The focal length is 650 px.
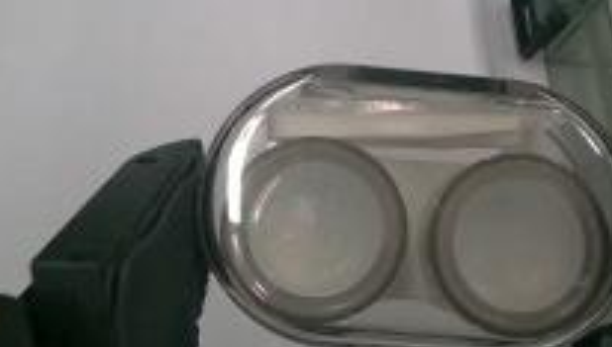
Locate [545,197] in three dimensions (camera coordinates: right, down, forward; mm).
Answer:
(29, 3, 77)

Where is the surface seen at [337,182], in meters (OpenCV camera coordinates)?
(0.004, 0.001, 0.079)

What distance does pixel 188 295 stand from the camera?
0.280ft

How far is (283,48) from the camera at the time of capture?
207 mm

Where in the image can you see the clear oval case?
(420, 212)

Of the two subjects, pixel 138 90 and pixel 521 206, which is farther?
pixel 138 90

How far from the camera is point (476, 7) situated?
223mm

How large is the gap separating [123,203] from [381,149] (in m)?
0.031

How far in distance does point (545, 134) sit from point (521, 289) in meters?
0.019

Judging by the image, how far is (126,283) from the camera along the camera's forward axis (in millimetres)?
67

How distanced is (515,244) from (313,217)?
2.5 cm

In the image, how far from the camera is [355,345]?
0.077 metres

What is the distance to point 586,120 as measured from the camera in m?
0.079

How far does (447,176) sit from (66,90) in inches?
5.72

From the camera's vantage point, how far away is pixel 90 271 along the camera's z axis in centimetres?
6.4

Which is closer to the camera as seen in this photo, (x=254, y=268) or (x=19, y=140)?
(x=254, y=268)

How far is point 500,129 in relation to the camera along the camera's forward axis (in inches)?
3.11

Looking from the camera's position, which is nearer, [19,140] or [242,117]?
[242,117]
